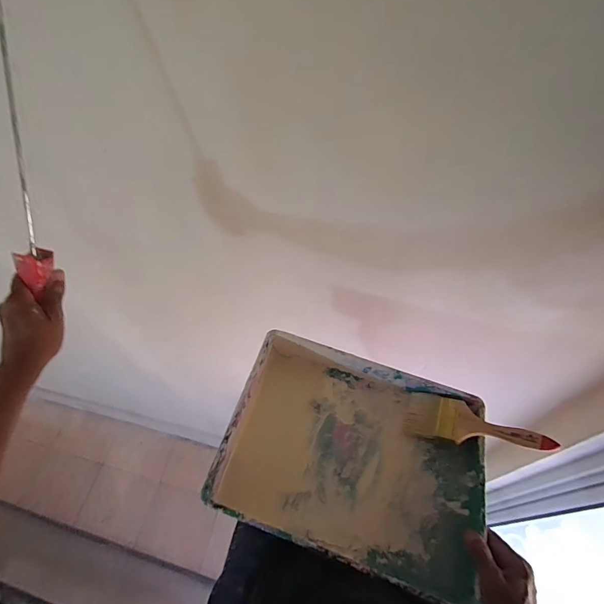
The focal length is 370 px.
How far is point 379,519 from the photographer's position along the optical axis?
511 mm

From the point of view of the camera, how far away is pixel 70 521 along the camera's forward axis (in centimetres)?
182.0

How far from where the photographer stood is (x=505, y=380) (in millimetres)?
829

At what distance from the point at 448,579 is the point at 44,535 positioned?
210.2 cm

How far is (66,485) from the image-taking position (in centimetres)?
190.2

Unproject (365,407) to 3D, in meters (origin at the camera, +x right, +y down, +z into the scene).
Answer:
(0.099, 0.170, 0.601)

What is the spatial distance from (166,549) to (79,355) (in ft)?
3.69

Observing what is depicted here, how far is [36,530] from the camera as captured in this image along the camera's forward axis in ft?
5.72

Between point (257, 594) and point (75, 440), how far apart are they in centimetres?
207.4

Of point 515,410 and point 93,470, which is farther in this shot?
point 93,470

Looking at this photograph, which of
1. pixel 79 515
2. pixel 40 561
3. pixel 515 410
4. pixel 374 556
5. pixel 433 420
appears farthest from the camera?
pixel 79 515

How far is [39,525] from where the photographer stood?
1784 mm

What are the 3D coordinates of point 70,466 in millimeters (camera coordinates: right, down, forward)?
(-1311, 929, 1961)

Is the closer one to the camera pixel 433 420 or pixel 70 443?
pixel 433 420

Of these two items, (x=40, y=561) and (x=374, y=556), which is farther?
(x=40, y=561)

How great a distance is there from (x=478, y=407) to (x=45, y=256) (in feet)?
2.10

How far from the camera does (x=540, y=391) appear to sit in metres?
0.80

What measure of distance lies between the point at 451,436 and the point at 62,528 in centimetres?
215.0

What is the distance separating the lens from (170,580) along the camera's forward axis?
5.733ft

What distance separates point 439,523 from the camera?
1.676 feet

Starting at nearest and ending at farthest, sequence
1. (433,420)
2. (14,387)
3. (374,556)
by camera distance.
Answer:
1. (14,387)
2. (374,556)
3. (433,420)

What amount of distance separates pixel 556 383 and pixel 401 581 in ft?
1.77

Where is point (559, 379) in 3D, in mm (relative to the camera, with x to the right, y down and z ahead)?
(502, 153, 777)
